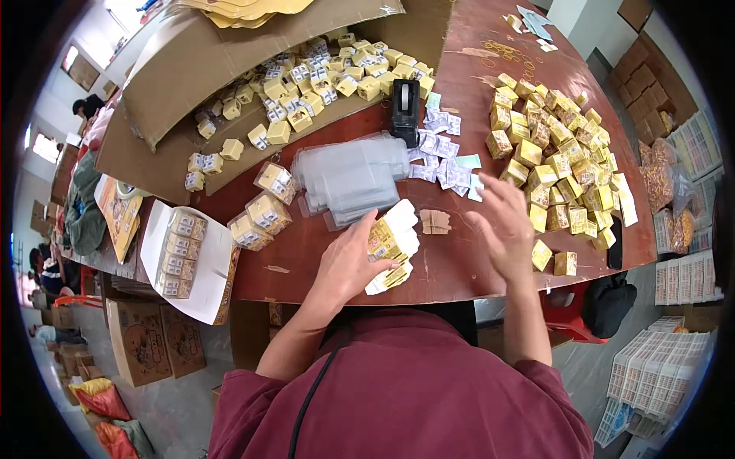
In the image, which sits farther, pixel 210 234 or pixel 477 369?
pixel 210 234

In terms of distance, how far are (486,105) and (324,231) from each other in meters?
0.494

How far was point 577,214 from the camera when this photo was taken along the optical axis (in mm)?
349

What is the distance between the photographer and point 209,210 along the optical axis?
491 millimetres

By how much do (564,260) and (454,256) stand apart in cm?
25.0

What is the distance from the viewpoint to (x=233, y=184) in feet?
1.589

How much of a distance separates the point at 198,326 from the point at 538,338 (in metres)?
1.525

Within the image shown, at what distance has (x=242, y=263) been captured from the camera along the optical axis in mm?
453

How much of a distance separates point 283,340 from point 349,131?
1.455 feet

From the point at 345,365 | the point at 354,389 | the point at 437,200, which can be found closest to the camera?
the point at 354,389

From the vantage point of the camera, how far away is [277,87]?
0.434 metres

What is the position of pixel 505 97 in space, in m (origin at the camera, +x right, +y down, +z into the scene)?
(0.319, -0.325, 0.427)

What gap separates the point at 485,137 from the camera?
0.463m

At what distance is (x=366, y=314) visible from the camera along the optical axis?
451mm

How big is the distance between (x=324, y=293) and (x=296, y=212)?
213 millimetres

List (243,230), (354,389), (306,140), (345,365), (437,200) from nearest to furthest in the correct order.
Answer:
1. (354,389)
2. (345,365)
3. (243,230)
4. (437,200)
5. (306,140)

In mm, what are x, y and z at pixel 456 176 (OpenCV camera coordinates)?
(171, -115, 445)

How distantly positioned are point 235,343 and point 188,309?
0.396 m

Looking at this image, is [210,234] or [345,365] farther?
[210,234]

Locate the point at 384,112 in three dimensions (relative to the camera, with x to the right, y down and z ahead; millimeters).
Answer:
(27, -280, 492)

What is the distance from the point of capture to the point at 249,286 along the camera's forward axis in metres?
0.440

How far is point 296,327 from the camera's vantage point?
1.010 feet
